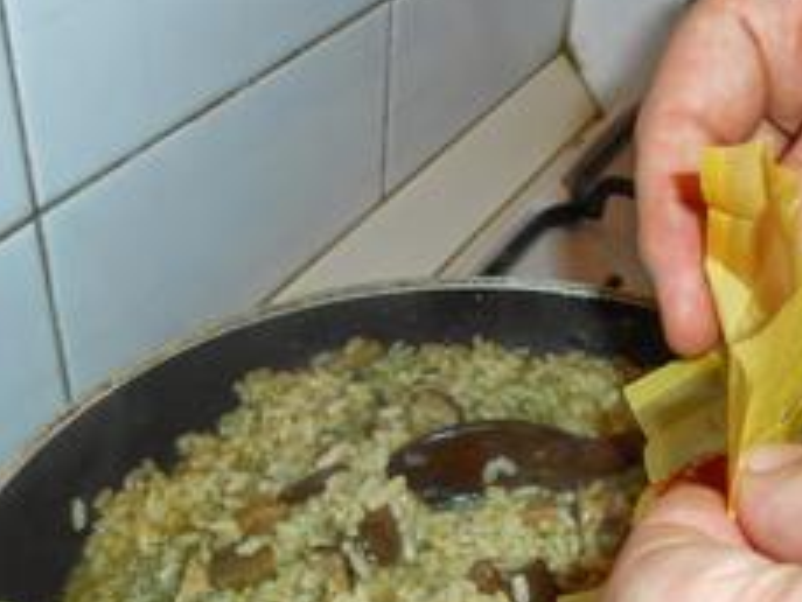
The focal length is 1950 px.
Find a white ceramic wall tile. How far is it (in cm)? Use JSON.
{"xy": [222, 204], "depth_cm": 67.9}
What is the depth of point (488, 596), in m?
0.64
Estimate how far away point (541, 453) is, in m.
0.69
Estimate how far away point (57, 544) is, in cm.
62.5
